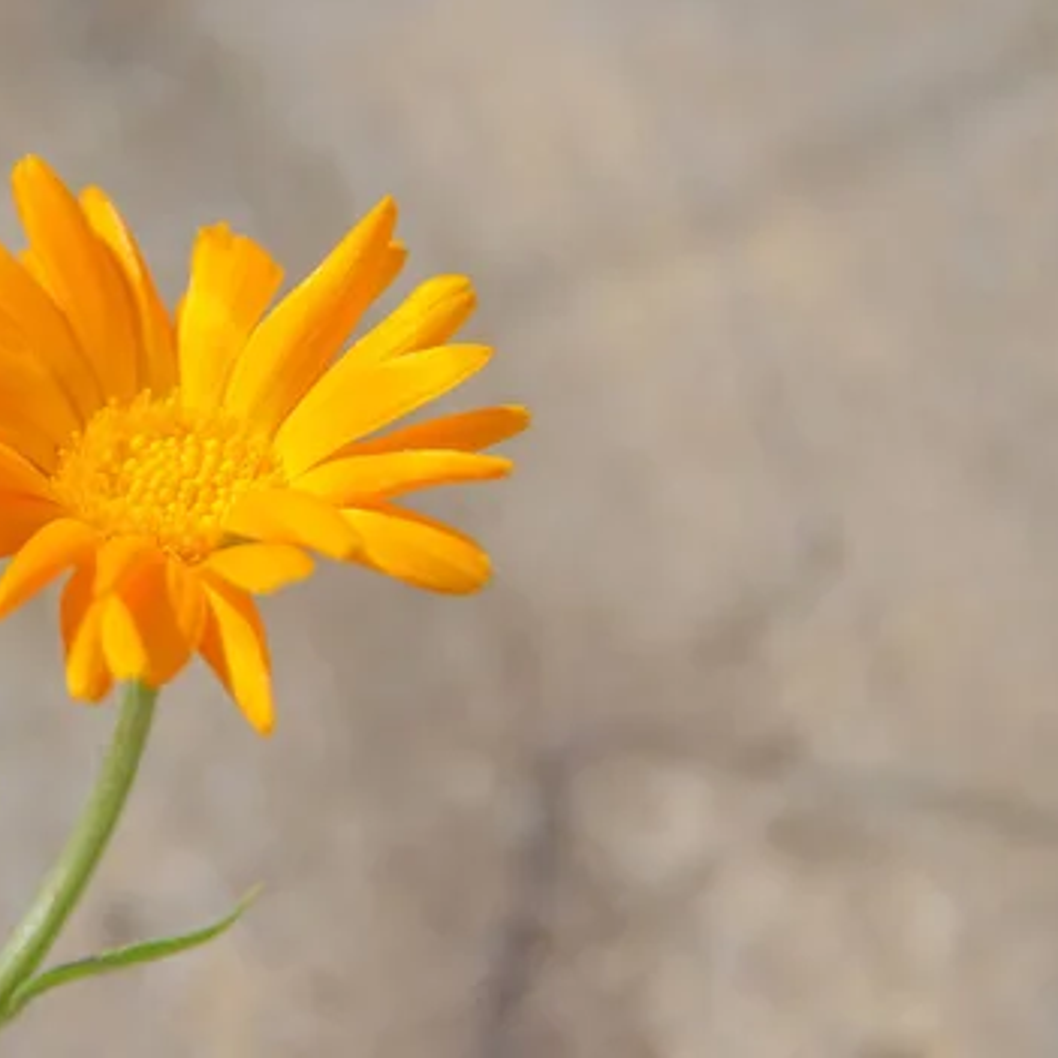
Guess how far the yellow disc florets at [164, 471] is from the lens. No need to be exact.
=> 17 cm from the camera.
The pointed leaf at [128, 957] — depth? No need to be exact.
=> Roughly 18 cm from the viewpoint.
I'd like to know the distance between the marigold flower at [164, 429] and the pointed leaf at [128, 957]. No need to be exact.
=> Just about 4 cm.
